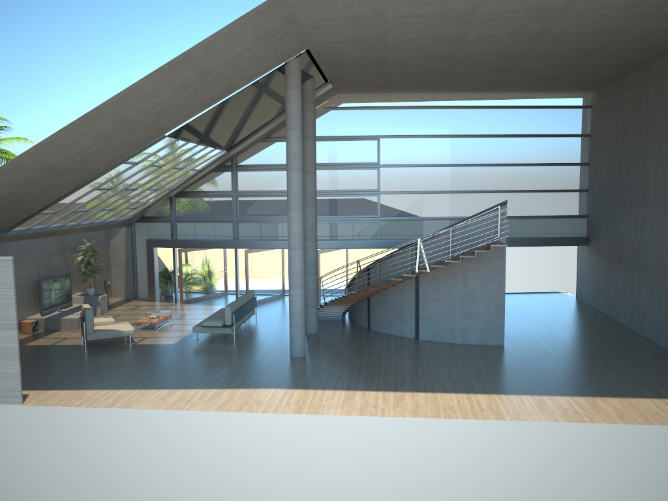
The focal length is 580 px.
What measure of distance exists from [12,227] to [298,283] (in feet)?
23.5

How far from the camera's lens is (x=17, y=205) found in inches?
507

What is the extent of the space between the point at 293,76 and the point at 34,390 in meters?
8.57

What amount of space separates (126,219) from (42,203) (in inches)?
264

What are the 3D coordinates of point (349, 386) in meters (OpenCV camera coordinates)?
(0.32, 2.72, 11.59)

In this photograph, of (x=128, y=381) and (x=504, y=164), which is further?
(x=504, y=164)

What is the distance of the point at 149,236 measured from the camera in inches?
834

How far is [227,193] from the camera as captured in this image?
20096 mm

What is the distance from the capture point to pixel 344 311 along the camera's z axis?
17588 mm

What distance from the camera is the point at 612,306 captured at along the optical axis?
17582 millimetres

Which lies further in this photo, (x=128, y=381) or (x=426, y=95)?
(x=426, y=95)

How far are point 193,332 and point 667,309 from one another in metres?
11.9

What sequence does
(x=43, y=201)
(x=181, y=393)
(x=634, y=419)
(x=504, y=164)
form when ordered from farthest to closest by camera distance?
(x=504, y=164) > (x=43, y=201) > (x=181, y=393) > (x=634, y=419)

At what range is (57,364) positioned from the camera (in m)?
13.3

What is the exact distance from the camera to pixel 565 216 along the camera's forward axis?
65.2ft

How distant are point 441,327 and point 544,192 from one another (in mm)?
7675

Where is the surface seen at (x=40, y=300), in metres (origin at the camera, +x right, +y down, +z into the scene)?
(-8.55, 1.46, 16.87)

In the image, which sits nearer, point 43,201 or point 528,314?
point 43,201

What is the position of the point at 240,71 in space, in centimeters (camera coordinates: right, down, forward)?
(-196, -375, 1212)

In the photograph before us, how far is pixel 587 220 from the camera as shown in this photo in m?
19.9

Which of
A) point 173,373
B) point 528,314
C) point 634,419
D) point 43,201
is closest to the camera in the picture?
point 634,419

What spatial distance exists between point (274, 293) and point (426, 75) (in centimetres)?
949

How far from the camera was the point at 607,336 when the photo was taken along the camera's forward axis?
605 inches
